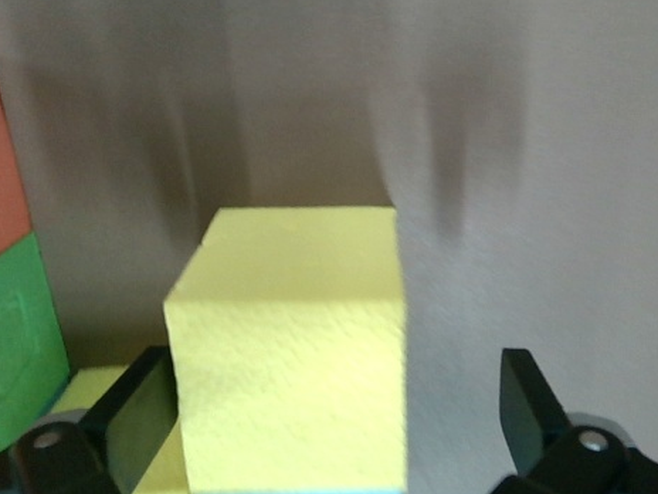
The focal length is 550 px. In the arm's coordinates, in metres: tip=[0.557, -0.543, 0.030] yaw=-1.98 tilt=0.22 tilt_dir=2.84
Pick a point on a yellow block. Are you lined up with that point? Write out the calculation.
Yellow block: pixel (291, 351)
Where the gripper would land: (338, 380)
Gap right in the picture ≈ -0.010 m
Gap up in the picture ≈ 0.027 m
Picture right, in the arm's axes = (cos(yaw), sin(yaw)) = (cos(-1.98), sin(-1.98)) = (-0.398, -0.917)
Picture up, in the arm's axes = (-sin(yaw), cos(yaw)) = (0.917, -0.398)
Move = gap right × picture right + gap up × picture up = -0.010 × (-0.398, -0.917) + 0.027 × (0.917, -0.398) = (0.029, -0.002) m
New position = tip + move = (0.557, -0.543) + (0.029, -0.002) = (0.586, -0.545) m
Length of the move = √(0.029² + (-0.002)²) = 0.029 m
Lined up (within 0.02 m)? 0.029 ≥ 0.02, so no
